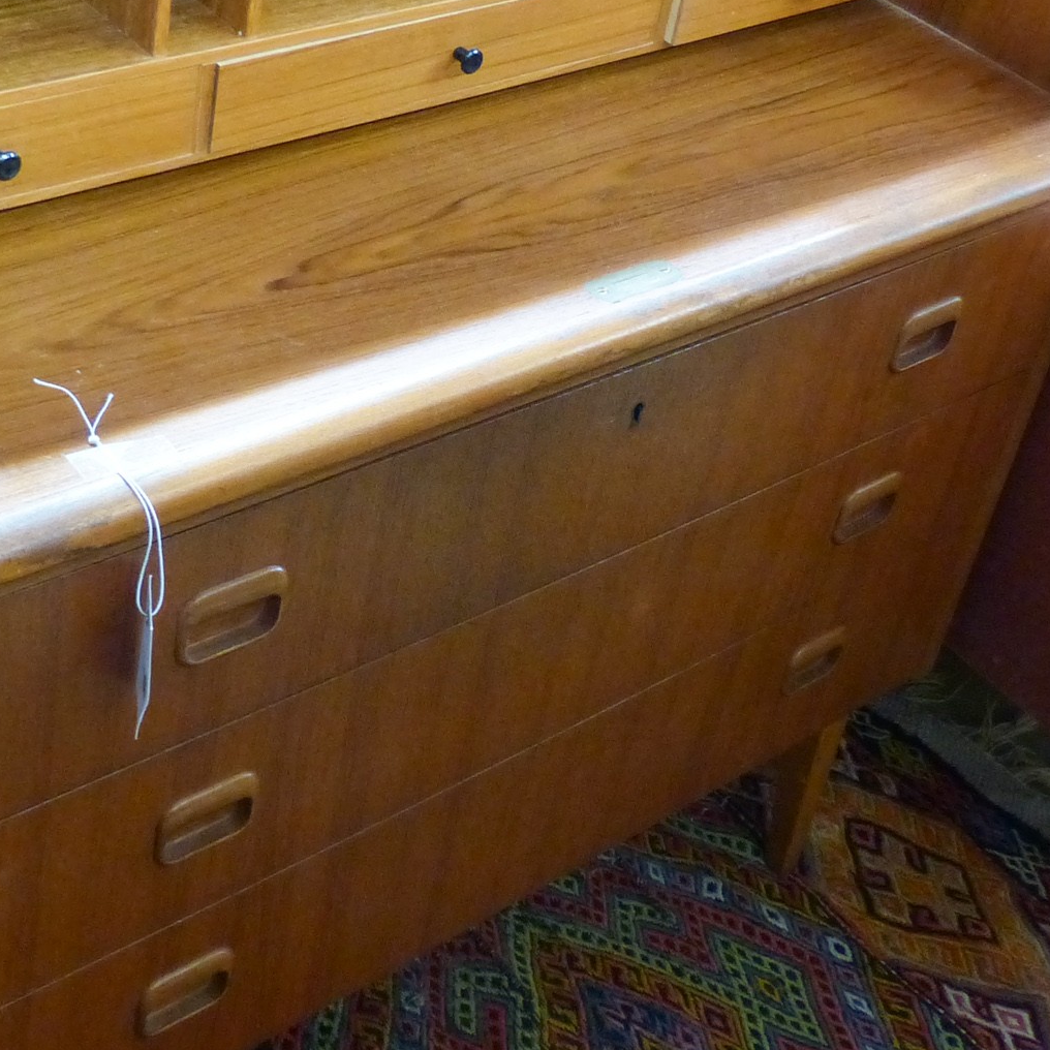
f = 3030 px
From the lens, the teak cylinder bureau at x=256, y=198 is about 2.05m away.
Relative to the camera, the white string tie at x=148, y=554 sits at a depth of 1.84m.
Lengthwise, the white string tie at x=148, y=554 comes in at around 0.22m.
